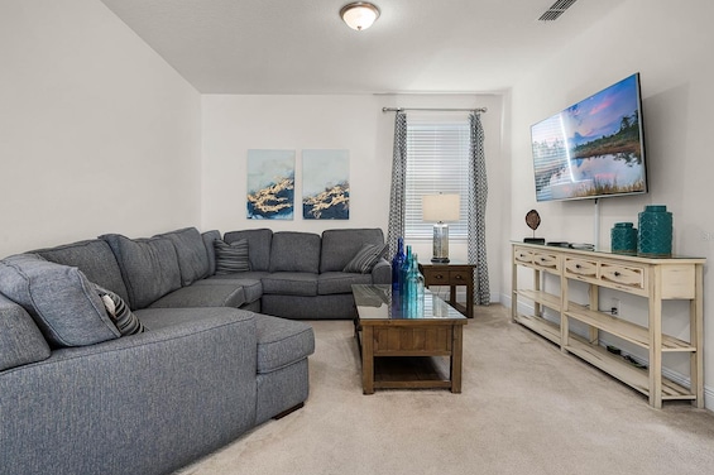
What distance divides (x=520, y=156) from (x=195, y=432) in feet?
13.8

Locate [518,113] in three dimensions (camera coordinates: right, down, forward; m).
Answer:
(1.87, -1.45, 4.30)

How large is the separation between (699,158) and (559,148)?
44.3 inches

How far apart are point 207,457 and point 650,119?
3.31 metres

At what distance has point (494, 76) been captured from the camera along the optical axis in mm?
4088

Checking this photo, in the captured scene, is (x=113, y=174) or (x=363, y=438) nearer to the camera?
(x=363, y=438)

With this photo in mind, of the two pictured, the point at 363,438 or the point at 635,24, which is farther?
the point at 635,24

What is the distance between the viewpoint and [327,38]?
124 inches

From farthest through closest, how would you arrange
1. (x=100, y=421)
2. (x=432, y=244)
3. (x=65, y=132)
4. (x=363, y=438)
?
(x=432, y=244), (x=65, y=132), (x=363, y=438), (x=100, y=421)

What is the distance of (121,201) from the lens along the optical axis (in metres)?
2.87

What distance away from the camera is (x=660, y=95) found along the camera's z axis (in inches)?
96.9

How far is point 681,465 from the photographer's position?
1.60 m

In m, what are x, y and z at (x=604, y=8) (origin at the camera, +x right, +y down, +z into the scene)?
(1.85, -1.72, 2.80)

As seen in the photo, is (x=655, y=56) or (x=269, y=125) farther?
(x=269, y=125)

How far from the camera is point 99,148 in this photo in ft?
8.42

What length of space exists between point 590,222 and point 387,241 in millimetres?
2204

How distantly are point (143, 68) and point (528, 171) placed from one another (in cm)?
400

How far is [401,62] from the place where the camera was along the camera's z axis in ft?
12.0

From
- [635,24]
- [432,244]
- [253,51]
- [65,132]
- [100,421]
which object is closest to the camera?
[100,421]

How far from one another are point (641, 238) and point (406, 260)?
59.4 inches

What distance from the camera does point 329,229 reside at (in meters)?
4.68

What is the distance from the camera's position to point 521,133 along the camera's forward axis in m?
4.27

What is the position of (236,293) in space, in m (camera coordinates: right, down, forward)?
(-1.02, 0.47, 3.02)
